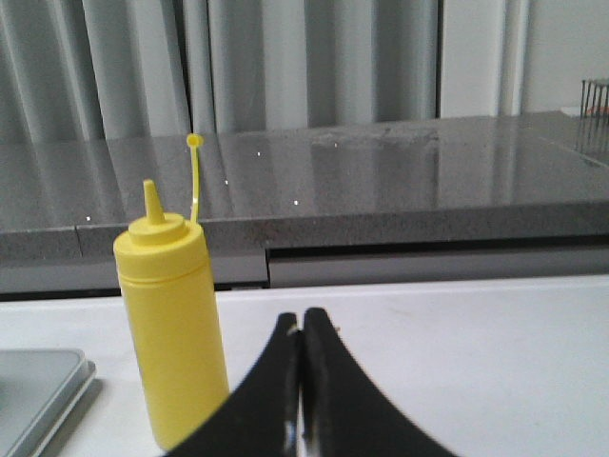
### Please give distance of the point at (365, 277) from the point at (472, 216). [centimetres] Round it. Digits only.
15

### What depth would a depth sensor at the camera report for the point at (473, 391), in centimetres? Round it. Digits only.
39

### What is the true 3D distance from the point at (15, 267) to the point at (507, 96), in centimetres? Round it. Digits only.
101

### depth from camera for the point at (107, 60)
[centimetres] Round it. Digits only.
111

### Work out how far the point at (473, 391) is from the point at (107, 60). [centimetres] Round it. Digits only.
107

